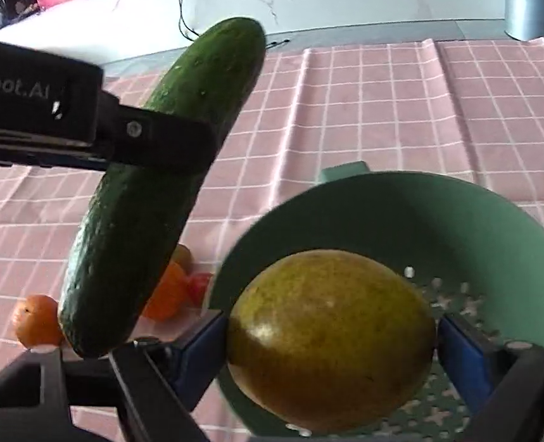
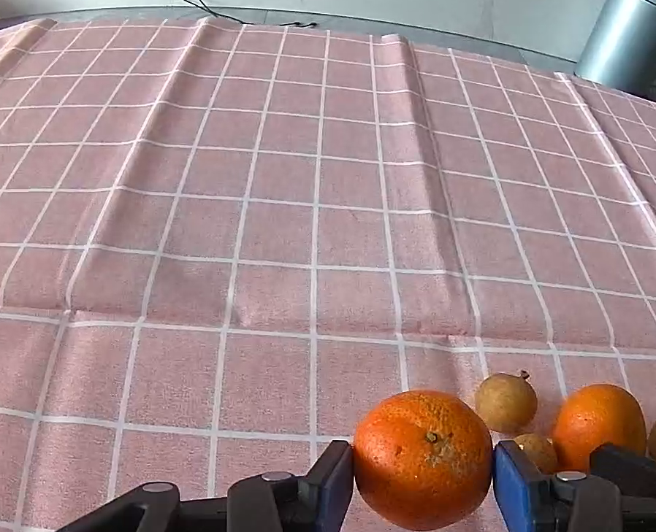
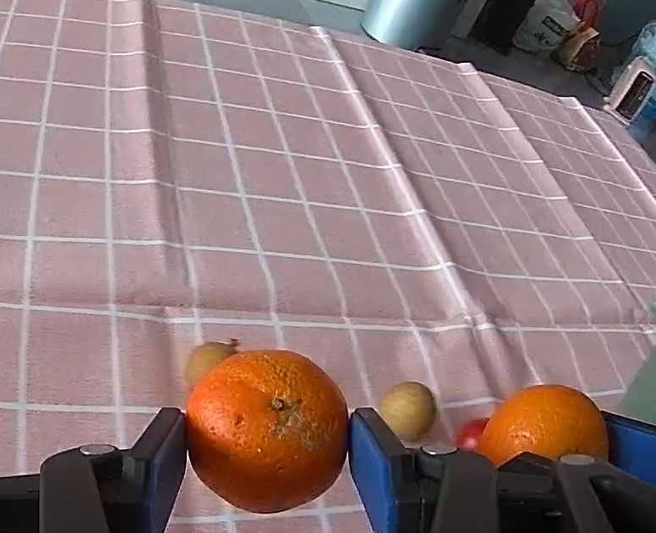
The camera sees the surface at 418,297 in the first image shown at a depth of 12.0 centimetres.
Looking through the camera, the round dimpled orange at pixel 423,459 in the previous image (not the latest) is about 13.1 centimetres away.
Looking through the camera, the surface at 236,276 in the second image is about 25.6 centimetres away.
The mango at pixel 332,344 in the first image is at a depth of 10.7 centimetres.
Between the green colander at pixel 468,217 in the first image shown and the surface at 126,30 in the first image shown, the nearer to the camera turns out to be the green colander at pixel 468,217 in the first image shown.
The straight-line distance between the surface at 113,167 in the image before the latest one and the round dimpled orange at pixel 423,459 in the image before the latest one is 25.4 centimetres.
